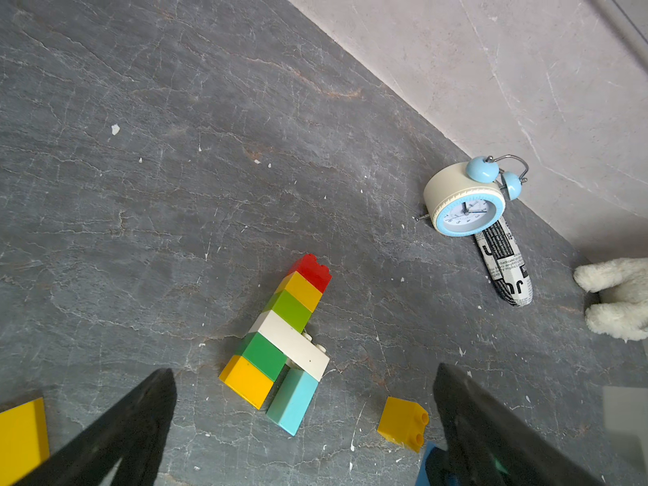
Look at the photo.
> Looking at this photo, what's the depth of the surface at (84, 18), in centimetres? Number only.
24
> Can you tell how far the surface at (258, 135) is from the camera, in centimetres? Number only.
30
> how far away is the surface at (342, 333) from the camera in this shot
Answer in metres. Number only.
0.28
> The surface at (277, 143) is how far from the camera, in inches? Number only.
12
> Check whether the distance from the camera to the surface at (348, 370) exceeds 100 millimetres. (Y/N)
Y
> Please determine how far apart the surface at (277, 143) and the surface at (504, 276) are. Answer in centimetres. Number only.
36
